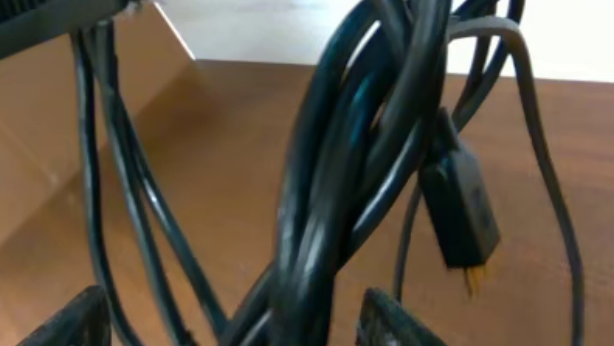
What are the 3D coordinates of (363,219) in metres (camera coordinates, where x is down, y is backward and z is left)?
(0.008, -0.096, -0.010)

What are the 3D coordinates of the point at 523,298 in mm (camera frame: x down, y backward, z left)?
(104, -461, -179)

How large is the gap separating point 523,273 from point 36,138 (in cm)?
85.7

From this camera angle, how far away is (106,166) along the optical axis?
0.947 m

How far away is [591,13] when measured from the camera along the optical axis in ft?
1.783

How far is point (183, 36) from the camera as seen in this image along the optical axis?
3.615 ft

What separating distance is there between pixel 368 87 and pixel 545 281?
42.7 cm

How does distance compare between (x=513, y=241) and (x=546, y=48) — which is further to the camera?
(x=546, y=48)

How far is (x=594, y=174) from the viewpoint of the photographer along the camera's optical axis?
51.7 centimetres

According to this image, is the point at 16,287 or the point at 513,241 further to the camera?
the point at 16,287

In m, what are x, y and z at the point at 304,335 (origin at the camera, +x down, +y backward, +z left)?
(0.030, -0.095, 0.001)

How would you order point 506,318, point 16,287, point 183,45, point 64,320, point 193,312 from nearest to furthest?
point 64,320 → point 506,318 → point 193,312 → point 16,287 → point 183,45

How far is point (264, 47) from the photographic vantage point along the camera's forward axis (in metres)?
0.941

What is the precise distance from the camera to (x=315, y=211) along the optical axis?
0.304 feet

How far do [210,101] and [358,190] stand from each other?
0.898 m

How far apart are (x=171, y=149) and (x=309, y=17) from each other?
339 mm

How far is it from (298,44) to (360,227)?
0.809 metres

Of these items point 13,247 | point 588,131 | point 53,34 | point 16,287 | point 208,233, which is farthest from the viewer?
point 13,247

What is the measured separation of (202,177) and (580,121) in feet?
1.659

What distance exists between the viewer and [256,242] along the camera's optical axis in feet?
2.092

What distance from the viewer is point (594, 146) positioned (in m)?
0.538

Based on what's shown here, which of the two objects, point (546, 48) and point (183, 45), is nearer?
point (546, 48)

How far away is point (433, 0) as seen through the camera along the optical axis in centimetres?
8.7
